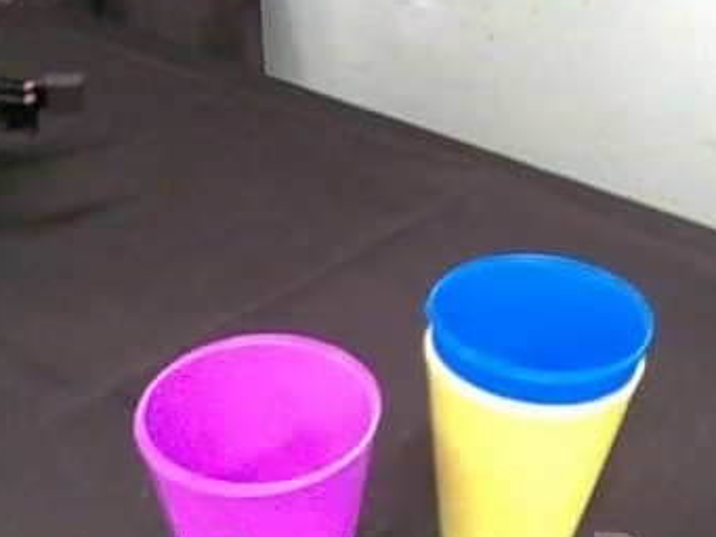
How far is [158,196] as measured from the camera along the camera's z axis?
1.684 feet

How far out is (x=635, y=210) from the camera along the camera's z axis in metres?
0.505

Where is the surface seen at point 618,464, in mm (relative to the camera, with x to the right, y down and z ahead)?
(102, 77, 315)

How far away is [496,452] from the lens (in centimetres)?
22.5

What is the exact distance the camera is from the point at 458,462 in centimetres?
24.0

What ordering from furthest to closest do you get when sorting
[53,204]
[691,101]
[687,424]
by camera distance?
[691,101] > [53,204] > [687,424]

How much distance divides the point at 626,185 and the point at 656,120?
0.071 meters

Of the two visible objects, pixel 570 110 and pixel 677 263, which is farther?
pixel 570 110

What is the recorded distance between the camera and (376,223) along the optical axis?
0.489 metres

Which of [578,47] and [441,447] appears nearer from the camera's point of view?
[441,447]

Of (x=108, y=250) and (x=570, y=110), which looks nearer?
(x=108, y=250)

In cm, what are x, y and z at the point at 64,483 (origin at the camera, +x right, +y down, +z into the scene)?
(-10.9, 8.0, 30.0)

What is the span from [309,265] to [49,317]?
134mm

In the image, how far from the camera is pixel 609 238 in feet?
1.566

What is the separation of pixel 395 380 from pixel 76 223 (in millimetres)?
227

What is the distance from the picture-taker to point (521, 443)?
22.0 centimetres

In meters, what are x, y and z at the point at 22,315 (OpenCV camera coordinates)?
(-0.161, 0.023, 0.396)

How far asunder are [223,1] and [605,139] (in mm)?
478

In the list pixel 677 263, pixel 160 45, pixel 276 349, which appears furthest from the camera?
pixel 160 45

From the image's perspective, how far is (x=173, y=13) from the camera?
98.3 cm

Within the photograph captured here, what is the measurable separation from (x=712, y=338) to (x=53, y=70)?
0.571 m

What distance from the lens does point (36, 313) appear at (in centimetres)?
39.8

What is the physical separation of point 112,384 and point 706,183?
1.957 ft
